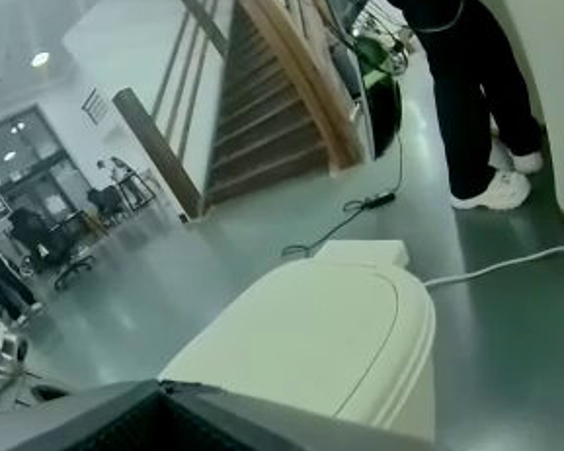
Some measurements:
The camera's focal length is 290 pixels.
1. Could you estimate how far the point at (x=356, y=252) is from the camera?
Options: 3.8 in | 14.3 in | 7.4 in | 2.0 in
14.3 in
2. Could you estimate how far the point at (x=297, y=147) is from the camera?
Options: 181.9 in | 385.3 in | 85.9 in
85.9 in
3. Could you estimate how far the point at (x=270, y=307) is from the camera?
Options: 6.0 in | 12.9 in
12.9 in
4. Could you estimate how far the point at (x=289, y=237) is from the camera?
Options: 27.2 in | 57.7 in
57.7 in
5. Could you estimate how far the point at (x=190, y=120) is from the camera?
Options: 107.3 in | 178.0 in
107.3 in
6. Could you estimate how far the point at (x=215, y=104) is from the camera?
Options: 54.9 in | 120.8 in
120.8 in
